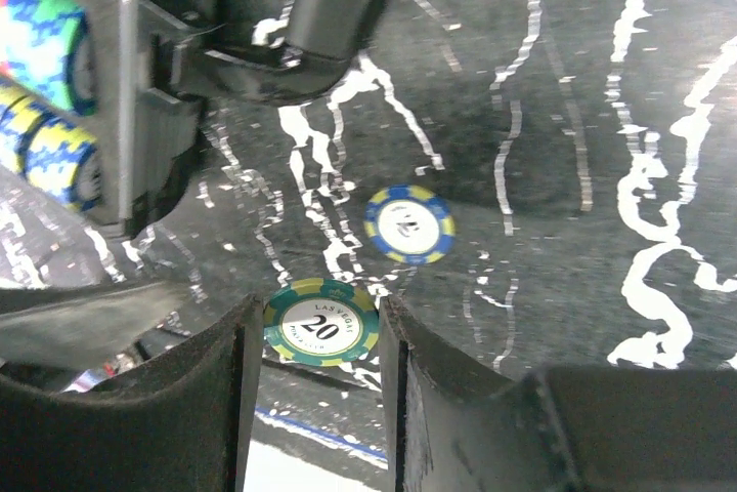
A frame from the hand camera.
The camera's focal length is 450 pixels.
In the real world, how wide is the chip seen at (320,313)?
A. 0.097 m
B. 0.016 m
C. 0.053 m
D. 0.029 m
D.
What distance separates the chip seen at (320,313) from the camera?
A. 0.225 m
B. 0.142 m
B.
